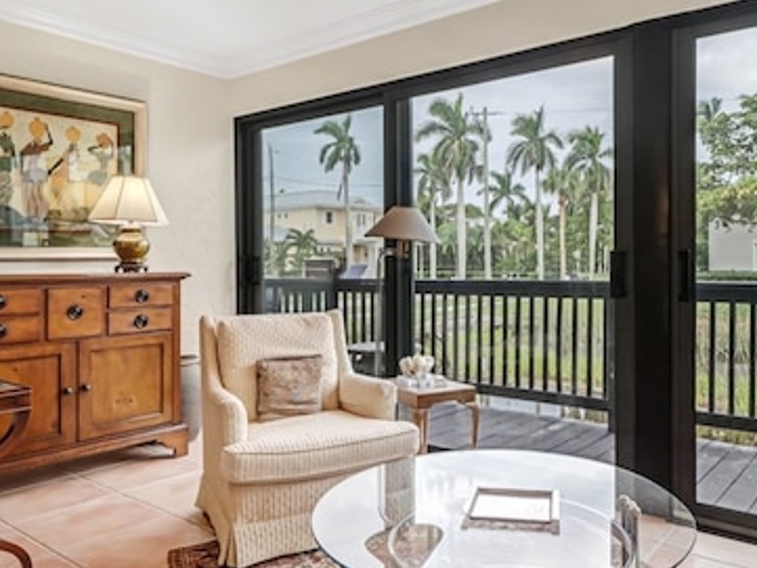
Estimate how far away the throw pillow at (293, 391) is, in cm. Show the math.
Endpoints: (256, 387), (322, 387)
Physical size ≈ 28.7 cm
Size in the image = 322 - 256 = 66 px
Focal length ≈ 650 px
Distance = focal length · physical size / size in the image = 650 · 28.7 / 66 = 282.7 cm
